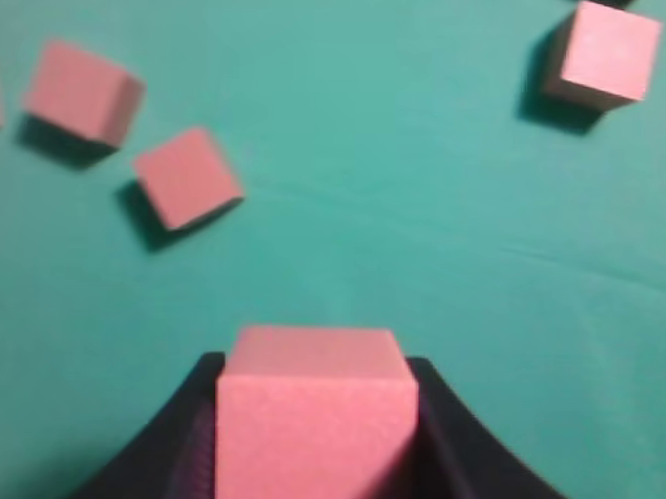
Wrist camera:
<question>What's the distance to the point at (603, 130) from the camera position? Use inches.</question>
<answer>Around 10.8 in.</answer>
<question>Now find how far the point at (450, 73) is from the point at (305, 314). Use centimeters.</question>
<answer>approx 12.1 cm</answer>
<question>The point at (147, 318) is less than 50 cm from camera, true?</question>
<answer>Yes</answer>
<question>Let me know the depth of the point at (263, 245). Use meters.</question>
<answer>The camera is 0.275 m from the point at (263, 245).</answer>
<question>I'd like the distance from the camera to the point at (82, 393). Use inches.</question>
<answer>Maybe 10.8 in.</answer>
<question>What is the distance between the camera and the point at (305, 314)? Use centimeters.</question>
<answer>The point at (305, 314) sits about 27.7 cm away.</answer>
